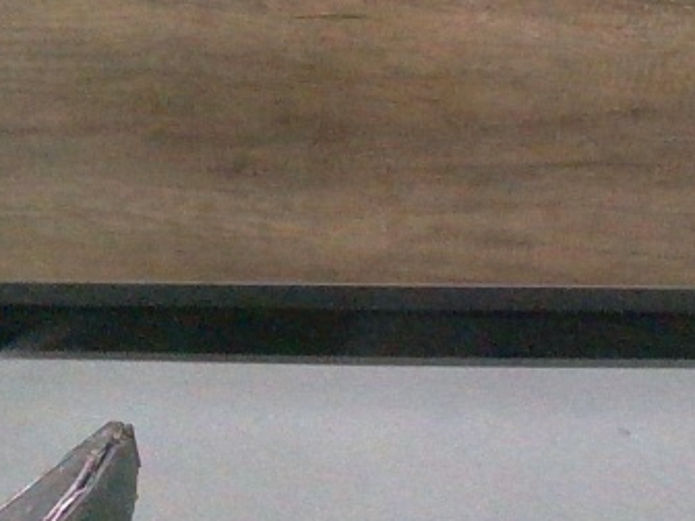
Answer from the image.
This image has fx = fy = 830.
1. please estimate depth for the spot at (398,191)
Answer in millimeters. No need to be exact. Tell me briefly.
821 millimetres or so.
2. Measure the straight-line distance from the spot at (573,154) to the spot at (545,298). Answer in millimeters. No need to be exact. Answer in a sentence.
It comes to 168 millimetres.
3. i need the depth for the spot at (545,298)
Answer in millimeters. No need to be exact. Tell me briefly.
Close to 872 millimetres.
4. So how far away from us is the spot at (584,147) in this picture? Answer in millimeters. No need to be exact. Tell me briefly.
Looks like 781 millimetres.
